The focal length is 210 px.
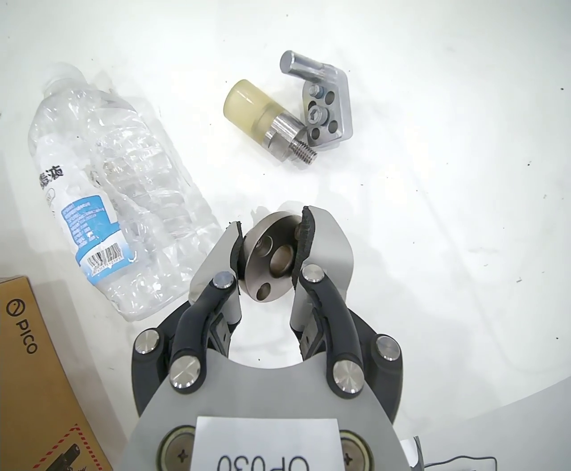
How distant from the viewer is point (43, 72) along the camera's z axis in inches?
6.65

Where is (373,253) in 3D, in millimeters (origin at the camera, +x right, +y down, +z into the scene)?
(68, 14, 140)

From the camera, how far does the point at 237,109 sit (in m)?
0.122

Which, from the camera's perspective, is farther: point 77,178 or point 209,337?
point 77,178

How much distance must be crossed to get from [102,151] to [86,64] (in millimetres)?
99

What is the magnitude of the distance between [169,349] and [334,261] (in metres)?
0.066

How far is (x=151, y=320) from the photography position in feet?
0.637

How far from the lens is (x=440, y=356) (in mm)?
143

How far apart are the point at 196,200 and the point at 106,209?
5.5 cm

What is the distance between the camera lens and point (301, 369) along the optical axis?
6.5 centimetres

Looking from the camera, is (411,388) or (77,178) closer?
(77,178)

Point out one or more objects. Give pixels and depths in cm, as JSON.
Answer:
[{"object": "bottle", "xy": [111, 191], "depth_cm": 12.6}, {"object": "disc", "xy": [256, 268], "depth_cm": 10.2}, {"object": "cylinder", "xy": [263, 120], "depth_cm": 12.2}, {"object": "bracket", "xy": [327, 104], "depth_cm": 11.6}]

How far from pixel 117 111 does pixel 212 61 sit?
0.074 m

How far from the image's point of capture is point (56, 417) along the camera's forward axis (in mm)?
212

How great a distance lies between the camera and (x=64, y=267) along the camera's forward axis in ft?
0.670

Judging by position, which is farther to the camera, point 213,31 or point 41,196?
point 41,196

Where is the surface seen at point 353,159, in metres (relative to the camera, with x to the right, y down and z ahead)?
(0.052, -0.046, 0.133)

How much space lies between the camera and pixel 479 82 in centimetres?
11.0
